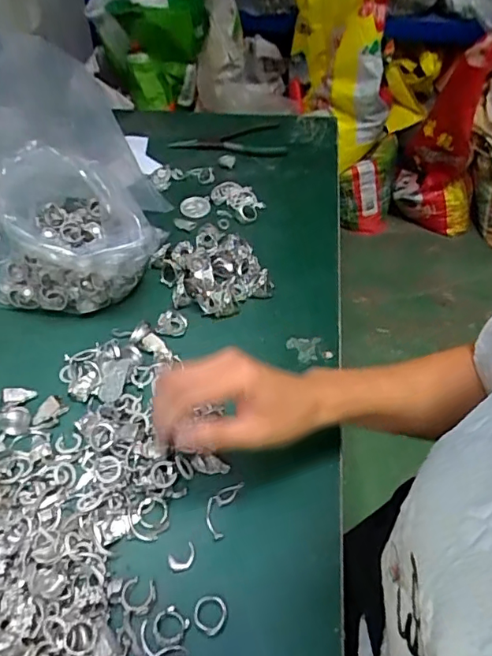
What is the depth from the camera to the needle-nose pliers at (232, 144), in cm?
77.1
